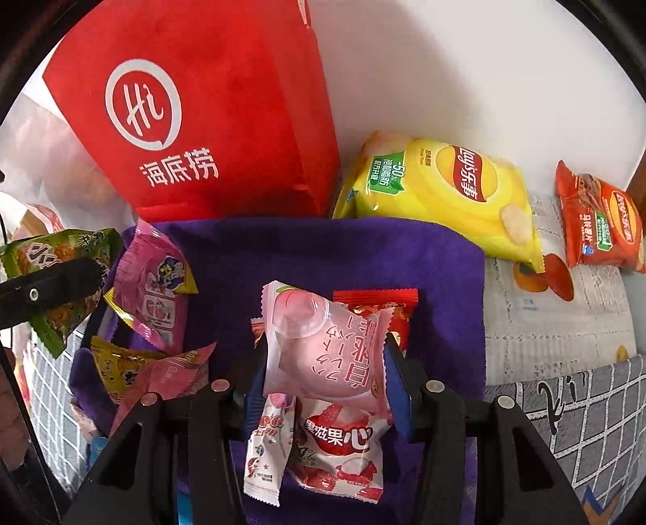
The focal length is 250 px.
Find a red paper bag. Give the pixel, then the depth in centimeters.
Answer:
[209,121], 12.2 centimeters

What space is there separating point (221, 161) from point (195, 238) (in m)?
0.085

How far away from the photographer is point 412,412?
6.7cm

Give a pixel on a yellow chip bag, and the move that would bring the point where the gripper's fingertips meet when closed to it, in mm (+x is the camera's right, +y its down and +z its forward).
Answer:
(444, 194), offset (88, -97, 41)

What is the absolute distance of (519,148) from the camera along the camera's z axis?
0.187 m

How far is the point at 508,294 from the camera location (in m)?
0.162

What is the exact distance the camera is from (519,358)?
0.431 feet

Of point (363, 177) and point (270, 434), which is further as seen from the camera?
point (363, 177)

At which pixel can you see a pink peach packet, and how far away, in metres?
(323,347), 0.097 metres

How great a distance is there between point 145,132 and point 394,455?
27.6 cm

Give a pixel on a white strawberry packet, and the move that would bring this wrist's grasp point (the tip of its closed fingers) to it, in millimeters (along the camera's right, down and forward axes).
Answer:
(343, 452), offset (7, 56, -25)

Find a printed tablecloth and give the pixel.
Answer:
(565, 323)

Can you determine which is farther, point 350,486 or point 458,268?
point 458,268

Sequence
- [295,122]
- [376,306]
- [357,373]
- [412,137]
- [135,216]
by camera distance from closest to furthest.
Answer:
[357,373] < [295,122] < [376,306] < [412,137] < [135,216]

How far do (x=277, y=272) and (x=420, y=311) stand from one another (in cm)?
10.9

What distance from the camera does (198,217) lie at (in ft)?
0.684

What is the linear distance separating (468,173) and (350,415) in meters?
0.202

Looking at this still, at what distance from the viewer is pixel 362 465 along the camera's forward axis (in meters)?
0.100

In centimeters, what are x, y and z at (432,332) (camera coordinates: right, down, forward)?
(6.1, 3.5, 13.5)

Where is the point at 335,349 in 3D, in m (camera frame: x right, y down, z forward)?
(0.003, 0.030, 0.097)

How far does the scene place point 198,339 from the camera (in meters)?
0.173

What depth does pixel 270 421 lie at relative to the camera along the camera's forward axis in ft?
0.378

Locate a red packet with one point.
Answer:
(379,303)
